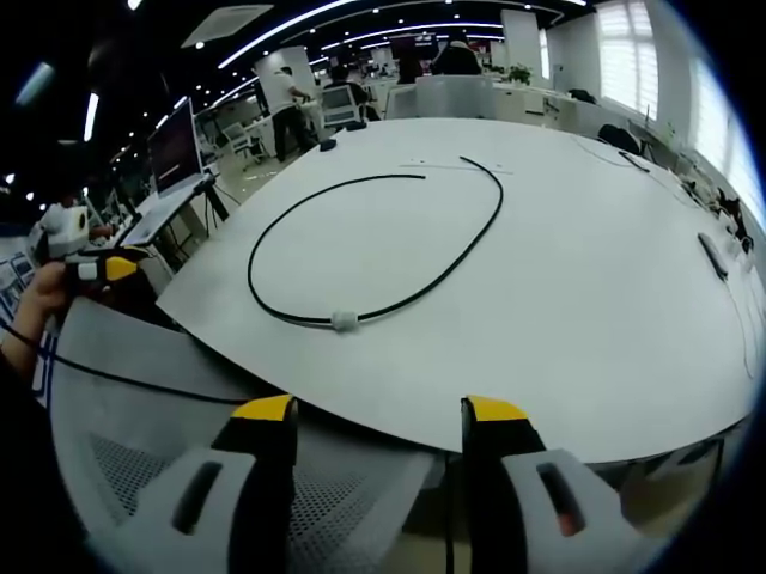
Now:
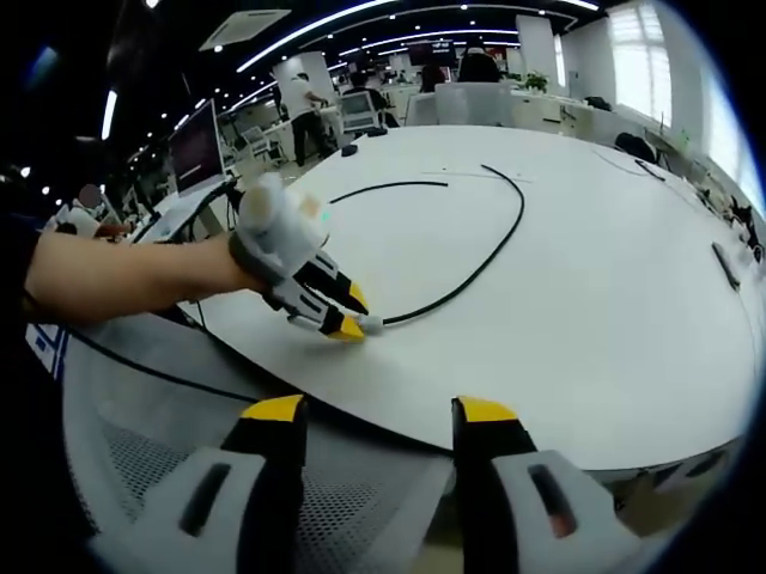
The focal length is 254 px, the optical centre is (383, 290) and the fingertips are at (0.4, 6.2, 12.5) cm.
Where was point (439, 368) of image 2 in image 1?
[420, 363]
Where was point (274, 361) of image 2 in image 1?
[257, 362]
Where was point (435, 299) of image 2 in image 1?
[412, 292]
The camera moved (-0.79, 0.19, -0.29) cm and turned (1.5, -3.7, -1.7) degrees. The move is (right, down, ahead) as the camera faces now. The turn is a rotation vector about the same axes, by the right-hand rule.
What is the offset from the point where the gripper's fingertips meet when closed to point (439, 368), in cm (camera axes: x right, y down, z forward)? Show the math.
Same point in image 1: (420, 363)
Lens distortion: small
Corrected for the turn = (420, 363) rotated by (-1.5, 3.7, 1.7) degrees = (435, 372)
Parallax in x = 435 - 439 = -4 px, too small to triangulate
Depth by eye ~ 25.8 cm
Right of the camera ~ 6.0 cm
Down from the camera ~ 8.4 cm
Offset = (right, down, depth) - fingertips = (6.0, 8.4, 25.8) - (0.4, 6.2, 12.5) = (5.6, 2.2, 13.3) cm
Between the fingers? no
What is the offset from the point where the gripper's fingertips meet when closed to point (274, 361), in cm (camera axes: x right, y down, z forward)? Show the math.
Same point in image 1: (257, 362)
Lens distortion: too large to triangulate
Depth by eye ~ 30.7 cm
Right of the camera ~ -14.6 cm
Down from the camera ~ 9.6 cm
Offset = (right, down, depth) - fingertips = (-14.6, 9.6, 30.7) - (0.4, 6.2, 12.5) = (-15.0, 3.4, 18.2) cm
Between the fingers? no
